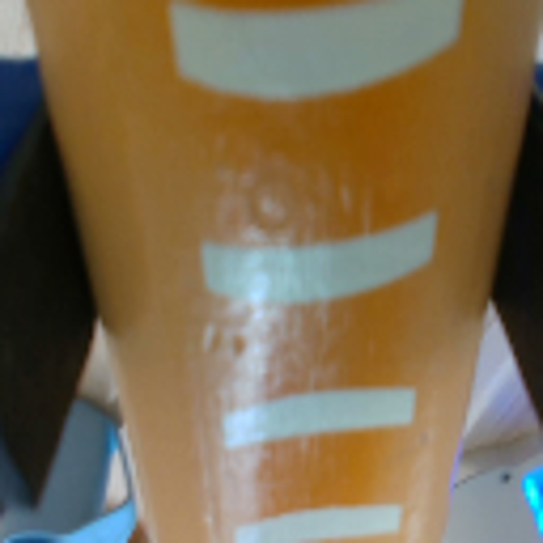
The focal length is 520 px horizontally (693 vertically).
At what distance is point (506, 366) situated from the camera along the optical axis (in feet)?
1.507

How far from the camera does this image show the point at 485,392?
473 millimetres

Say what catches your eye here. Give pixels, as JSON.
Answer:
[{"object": "bread", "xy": [286, 277]}]

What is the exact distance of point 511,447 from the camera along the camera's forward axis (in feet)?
1.683

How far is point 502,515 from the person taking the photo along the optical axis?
19.72 inches

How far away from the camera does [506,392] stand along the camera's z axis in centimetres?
47.3
